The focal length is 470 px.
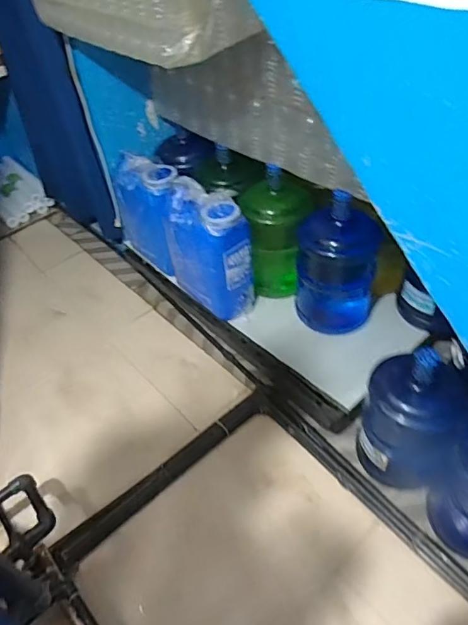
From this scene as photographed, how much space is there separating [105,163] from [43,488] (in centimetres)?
126.8

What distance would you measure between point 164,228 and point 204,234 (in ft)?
0.744

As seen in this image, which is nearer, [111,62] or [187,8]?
[187,8]

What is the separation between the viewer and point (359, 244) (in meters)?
1.472

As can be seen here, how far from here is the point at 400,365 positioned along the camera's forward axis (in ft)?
4.088

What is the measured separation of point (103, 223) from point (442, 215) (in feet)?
5.629

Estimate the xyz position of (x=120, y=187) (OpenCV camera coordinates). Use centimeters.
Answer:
(-43.9, -48.0, 182.7)

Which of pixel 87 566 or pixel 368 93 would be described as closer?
pixel 368 93

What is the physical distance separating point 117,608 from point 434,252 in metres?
1.255

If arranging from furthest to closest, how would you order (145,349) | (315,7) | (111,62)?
(145,349) > (111,62) > (315,7)

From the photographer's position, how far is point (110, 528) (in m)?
1.447

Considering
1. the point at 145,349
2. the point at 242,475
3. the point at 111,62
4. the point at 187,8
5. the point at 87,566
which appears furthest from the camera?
the point at 145,349

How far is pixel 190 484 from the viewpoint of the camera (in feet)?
4.995

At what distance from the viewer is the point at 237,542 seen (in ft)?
4.720

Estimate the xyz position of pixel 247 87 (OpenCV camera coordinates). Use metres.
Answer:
(0.042, -0.698, 1.471)

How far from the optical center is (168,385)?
1.847 meters

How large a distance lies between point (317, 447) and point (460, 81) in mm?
1204

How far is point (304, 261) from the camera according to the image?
60.61 inches

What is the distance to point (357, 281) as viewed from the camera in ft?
5.095

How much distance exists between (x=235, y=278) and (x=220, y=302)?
130mm

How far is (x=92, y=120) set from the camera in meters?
1.830

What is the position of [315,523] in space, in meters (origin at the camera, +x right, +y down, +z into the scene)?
(0.243, 0.632, 1.420)

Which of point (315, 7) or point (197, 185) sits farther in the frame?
point (197, 185)
